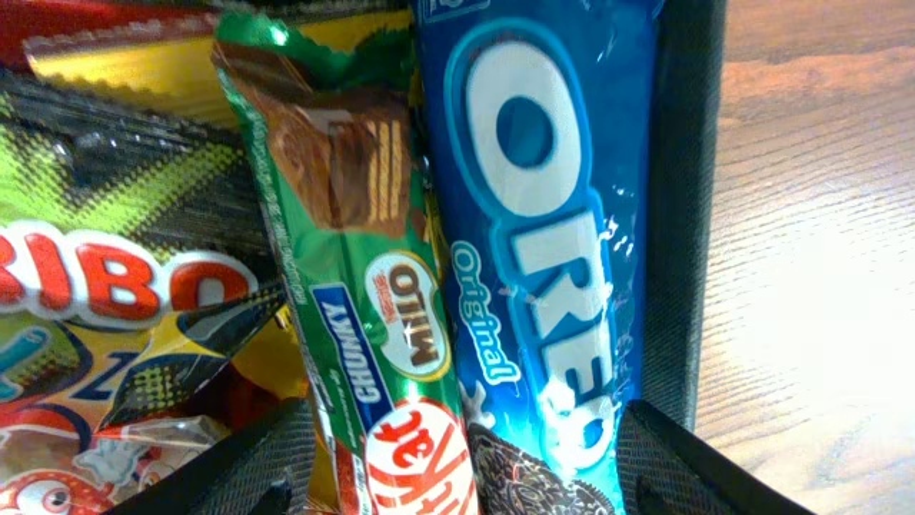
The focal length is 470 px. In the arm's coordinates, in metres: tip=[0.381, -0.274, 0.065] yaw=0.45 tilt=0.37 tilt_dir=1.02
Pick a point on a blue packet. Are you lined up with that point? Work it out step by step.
Blue packet: at (538, 66)
Going straight down, the gripper lands at: (455, 422)
Offset right in the image ≈ 0.012 m
Offset up in the image ≈ 0.069 m
Image right, in the arm's axes = (cos(yaw), sin(yaw)) = (cos(0.45), sin(0.45)) = (0.900, 0.435)
Image up, in the arm's axes = (-sin(yaw), cos(yaw)) = (-0.435, 0.900)
Move = offset right × image right + offset up × image up = 0.012 × (0.900, 0.435) + 0.069 × (-0.435, 0.900) = (-0.019, 0.067) m
New position = tip + move = (0.381, -0.274) + (-0.019, 0.067) = (0.362, -0.207) m
Length of the move = √((-0.019)² + 0.067²) = 0.070 m
Lined up (within 0.02 m)? 0.070 ≥ 0.02, so no
